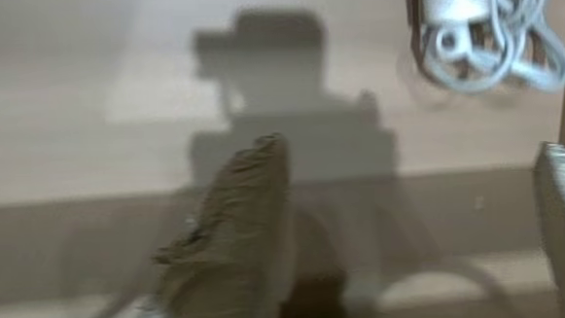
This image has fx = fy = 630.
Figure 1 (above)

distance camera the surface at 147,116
I'd estimate 37 cm.
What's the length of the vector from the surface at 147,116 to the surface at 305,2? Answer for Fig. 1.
My estimate is 11 cm.
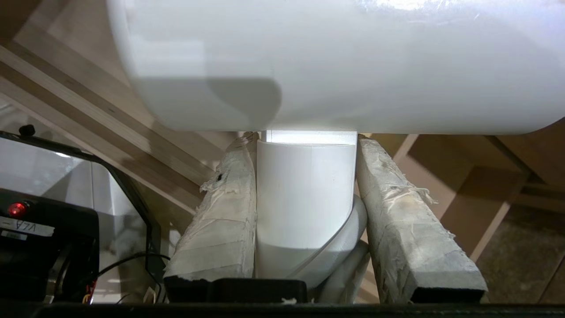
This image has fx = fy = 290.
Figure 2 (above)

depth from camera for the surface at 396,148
Maybe 50 cm.
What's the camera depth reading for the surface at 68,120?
Around 41 cm.
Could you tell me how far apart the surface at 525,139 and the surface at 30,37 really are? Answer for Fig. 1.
About 30 cm.
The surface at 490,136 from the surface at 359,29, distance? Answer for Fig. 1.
Best guess: 11 cm.
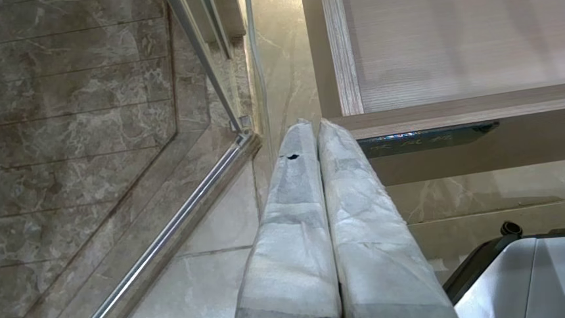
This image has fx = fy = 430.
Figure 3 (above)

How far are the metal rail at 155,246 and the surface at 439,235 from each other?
I'd say 43 cm.
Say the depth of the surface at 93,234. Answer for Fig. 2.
55 cm or so.
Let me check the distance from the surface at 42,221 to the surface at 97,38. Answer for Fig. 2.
My estimate is 35 cm.
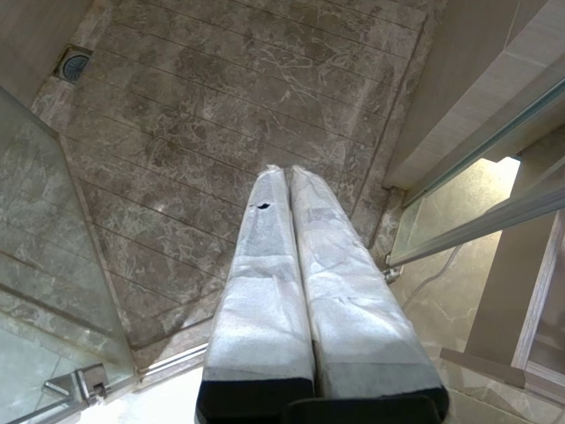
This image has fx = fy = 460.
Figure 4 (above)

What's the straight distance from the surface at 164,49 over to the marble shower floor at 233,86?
roughly 20 cm
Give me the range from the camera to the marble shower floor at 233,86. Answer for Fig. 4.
Close to 106 cm.
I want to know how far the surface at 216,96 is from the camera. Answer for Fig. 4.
The depth is 105 cm.
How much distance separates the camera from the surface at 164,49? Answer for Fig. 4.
Approximately 108 cm.
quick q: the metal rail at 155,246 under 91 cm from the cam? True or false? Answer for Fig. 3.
True.
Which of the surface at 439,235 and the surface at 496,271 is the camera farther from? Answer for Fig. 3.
the surface at 439,235
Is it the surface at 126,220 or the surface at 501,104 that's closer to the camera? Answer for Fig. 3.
Closer: the surface at 501,104
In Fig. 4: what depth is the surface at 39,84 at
Maybe 103 cm.
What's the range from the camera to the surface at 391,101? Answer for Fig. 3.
Roughly 45 cm from the viewpoint.
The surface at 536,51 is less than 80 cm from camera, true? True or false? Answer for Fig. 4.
True.
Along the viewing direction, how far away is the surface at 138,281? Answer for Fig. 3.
Maybe 63 cm.
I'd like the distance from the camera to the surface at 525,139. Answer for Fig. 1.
40 cm, roughly.
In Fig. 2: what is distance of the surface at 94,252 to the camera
It's about 55 cm away.
